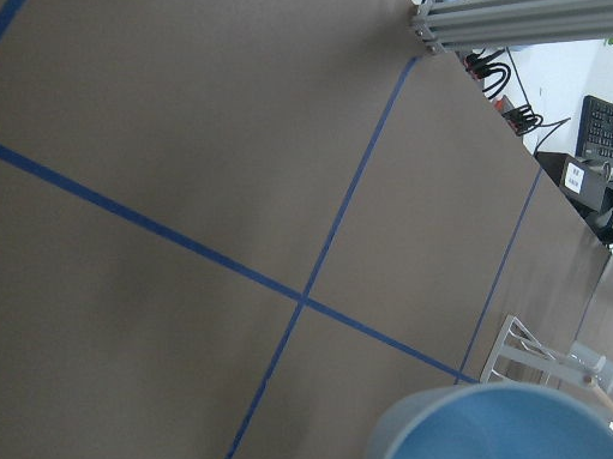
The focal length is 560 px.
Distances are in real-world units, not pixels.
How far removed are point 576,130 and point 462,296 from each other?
625 millimetres

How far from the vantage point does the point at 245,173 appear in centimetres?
57.9

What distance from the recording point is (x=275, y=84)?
1.919 ft

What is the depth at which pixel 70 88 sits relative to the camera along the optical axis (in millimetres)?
459

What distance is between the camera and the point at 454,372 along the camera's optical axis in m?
0.90

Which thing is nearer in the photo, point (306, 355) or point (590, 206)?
point (306, 355)

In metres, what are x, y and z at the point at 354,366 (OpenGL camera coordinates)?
(0.064, -0.181, -0.741)

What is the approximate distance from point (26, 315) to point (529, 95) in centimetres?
98.4

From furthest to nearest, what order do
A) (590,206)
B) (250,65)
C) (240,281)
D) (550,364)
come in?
(590,206) → (550,364) → (240,281) → (250,65)

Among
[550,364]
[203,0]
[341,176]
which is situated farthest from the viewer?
[550,364]

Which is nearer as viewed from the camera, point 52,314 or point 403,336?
point 52,314

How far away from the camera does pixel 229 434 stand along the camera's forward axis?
0.62m

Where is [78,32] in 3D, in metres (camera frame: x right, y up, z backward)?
(-0.184, 0.159, -0.455)

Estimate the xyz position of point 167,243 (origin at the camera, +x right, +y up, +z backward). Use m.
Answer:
(-0.132, -0.014, -0.537)

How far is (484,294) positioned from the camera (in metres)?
0.92

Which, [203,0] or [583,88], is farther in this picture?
[583,88]

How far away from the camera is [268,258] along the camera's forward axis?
0.62 m

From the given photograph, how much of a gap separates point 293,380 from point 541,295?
0.61 meters

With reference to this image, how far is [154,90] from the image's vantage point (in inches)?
19.82

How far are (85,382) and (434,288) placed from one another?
1.659ft

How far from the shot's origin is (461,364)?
911 millimetres

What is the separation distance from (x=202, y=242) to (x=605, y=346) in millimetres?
1151

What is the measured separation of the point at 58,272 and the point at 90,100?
14.7 cm
